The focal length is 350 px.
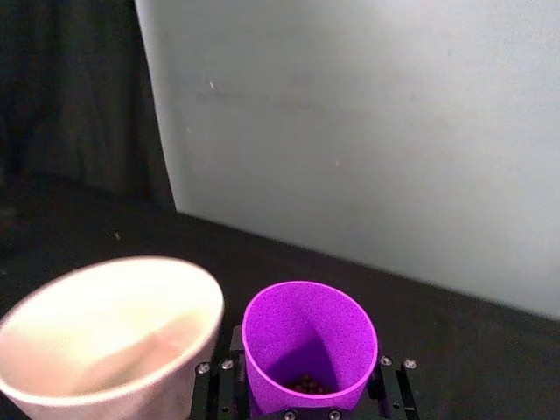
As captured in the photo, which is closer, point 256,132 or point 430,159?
point 430,159

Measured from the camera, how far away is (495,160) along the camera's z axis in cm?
57.7

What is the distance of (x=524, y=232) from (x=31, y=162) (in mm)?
1014

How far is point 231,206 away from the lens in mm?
912

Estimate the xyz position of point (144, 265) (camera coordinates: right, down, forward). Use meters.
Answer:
(-0.108, 0.044, 0.276)

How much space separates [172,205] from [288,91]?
41.6 centimetres

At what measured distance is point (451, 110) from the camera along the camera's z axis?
0.584 meters

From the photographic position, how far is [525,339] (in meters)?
0.312

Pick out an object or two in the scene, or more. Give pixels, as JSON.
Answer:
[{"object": "mung beans", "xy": [306, 383]}]

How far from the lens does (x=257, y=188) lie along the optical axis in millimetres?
847

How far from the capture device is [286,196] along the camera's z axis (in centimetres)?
81.2

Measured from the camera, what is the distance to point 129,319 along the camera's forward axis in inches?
11.02

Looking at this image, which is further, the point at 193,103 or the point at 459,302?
the point at 193,103

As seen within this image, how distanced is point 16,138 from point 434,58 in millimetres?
856

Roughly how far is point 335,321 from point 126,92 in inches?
32.73

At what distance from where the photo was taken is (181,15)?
793 millimetres

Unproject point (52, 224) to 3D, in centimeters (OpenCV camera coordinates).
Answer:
(-34.7, 2.1, 52.2)

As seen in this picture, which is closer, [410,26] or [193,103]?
[410,26]
